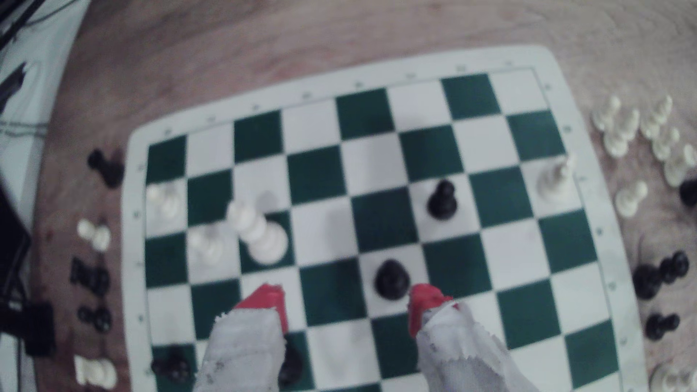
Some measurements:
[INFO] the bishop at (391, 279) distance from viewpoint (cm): 24
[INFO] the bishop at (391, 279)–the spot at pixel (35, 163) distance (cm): 37
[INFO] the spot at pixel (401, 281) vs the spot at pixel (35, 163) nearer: spot at pixel (401, 281)
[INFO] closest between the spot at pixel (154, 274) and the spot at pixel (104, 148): spot at pixel (154, 274)
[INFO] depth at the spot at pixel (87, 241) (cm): 28
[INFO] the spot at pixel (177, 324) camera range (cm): 26
